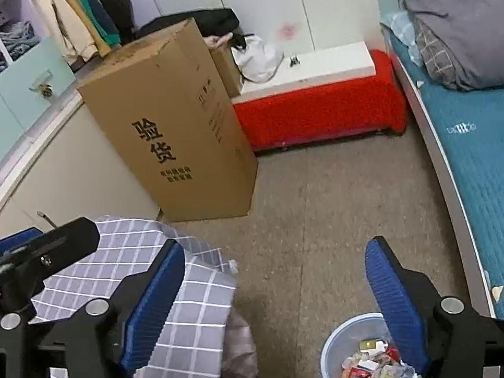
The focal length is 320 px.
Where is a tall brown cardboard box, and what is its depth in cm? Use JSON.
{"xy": [158, 100], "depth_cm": 107.1}
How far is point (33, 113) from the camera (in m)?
0.95
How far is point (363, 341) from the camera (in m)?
0.80
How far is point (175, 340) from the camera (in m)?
0.35
